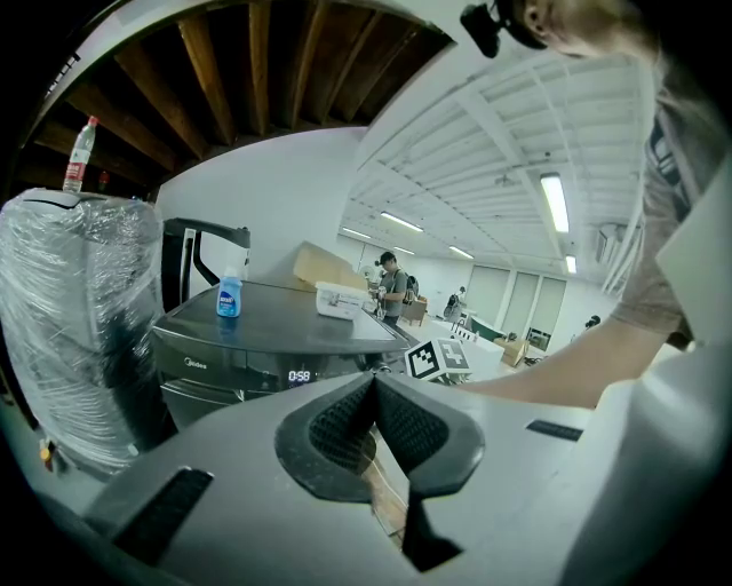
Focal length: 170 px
Which has the larger depth value, the spot at [445, 246] or the spot at [506, 216]?
[A] the spot at [506, 216]
[B] the spot at [445, 246]
[B]
Depth-wise, the spot at [511, 339] or the spot at [216, 261]: which comes first?
[A] the spot at [511, 339]
[B] the spot at [216, 261]
[B]
How far is it from the spot at [506, 216] over to the spot at [511, 339]?
[A] 3.16 metres
[B] 1.82 metres
[A]
how far away is the spot at [510, 266] from the camera in this shot
[A] 7.46 metres
[B] 4.36 metres
[C] 2.55 metres
[B]
In the actual world, the spot at [216, 261] is how far from the spot at [510, 266]?
[A] 3.37 metres
[B] 6.32 metres
[C] 1.80 metres
[D] 11.83 metres
[B]
